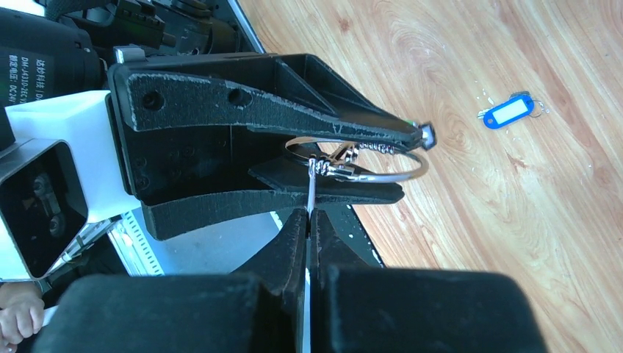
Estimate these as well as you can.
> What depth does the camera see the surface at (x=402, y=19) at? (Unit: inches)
14.5 in
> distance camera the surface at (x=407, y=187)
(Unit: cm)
40.8 cm
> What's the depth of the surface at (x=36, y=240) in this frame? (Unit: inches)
4.3 in
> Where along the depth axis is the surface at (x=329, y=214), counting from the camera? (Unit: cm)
46.6 cm
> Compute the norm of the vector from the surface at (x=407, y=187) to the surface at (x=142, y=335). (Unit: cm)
40.5 cm
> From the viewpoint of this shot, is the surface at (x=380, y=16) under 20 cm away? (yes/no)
no
